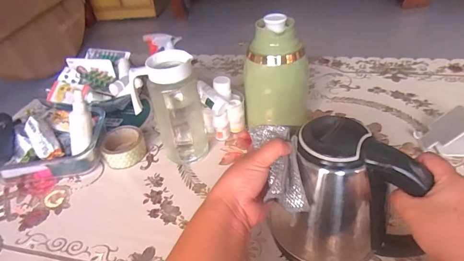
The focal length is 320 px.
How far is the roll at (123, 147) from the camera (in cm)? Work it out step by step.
Edge pixels: (100, 147), (147, 147)
Actual span ≈ 9.5 cm
Span in the image = 147 − 100 = 47 px
Depth = focal length × actual span / span in the image = 320 × 9.5 / 47 = 64.7 cm
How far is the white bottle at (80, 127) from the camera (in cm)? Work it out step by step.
Edge pixels: (77, 90), (79, 153)
Actual span ≈ 11.9 cm
Span in the image = √((79 − 77)² + (153 − 90)²) = 63 px
Depth = focal length × actual span / span in the image = 320 × 11.9 / 63 = 60.4 cm
